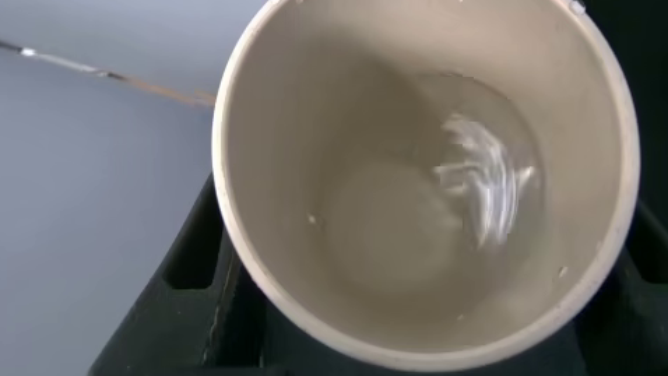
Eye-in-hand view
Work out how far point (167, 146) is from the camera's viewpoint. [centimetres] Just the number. 40.5
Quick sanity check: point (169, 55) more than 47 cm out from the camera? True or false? False
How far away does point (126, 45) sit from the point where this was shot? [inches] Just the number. 13.7
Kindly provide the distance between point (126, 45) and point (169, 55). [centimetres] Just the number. 3.4
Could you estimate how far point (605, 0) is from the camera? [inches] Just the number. 10.8
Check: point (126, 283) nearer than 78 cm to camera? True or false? True
